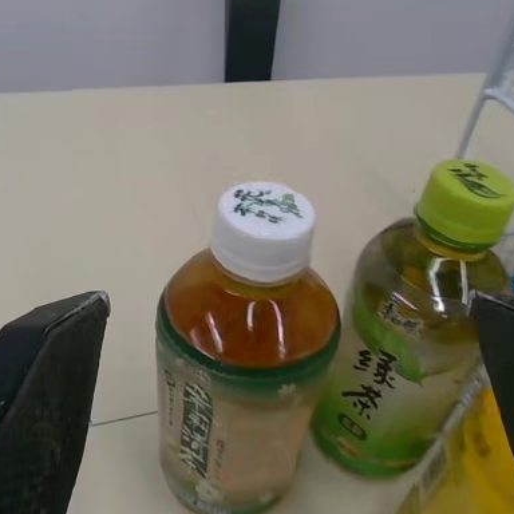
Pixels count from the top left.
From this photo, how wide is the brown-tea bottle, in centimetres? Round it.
6 centimetres
